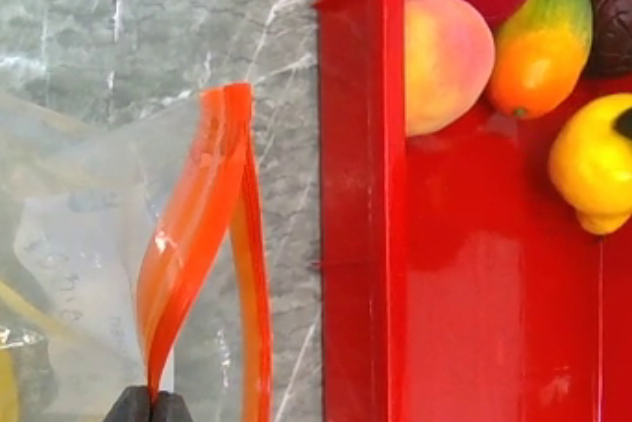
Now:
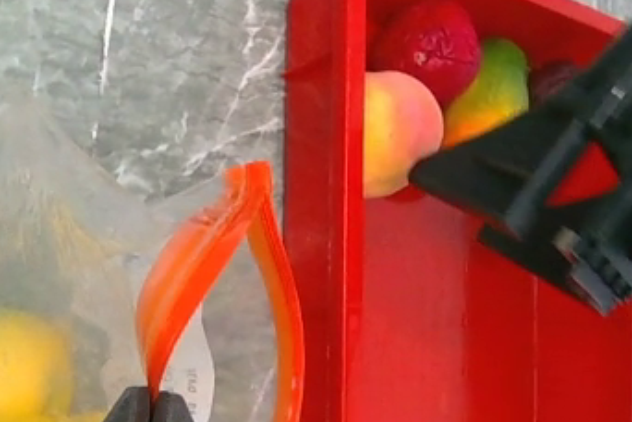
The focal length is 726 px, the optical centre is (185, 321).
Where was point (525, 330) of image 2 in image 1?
[589, 269]
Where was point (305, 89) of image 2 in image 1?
[339, 19]
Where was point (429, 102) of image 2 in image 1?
[478, 25]
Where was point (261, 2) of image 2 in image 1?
out of view
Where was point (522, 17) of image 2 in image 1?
out of view
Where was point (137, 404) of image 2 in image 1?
on the gripper
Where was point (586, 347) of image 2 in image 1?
out of view
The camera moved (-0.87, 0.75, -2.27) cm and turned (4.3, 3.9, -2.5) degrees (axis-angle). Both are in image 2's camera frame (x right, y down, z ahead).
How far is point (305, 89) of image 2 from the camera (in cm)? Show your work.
Match in image 1: (339, 19)
Lens distortion: small
Without the rotation = (339, 19) rotated by (-4.3, -3.9, 2.5) degrees = (296, 90)
Shift in x = 296 - 305 = -9 px, too small to triangulate
Estimated depth ≈ 43.0 cm
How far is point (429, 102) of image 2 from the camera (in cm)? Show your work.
Match in image 1: (478, 25)
Lens distortion: small
Without the rotation = (478, 25) rotated by (-4.3, -3.9, 2.5) degrees = (426, 104)
Shift in x = 426 - 429 = -3 px, too small to triangulate
Estimated depth ≈ 42.4 cm
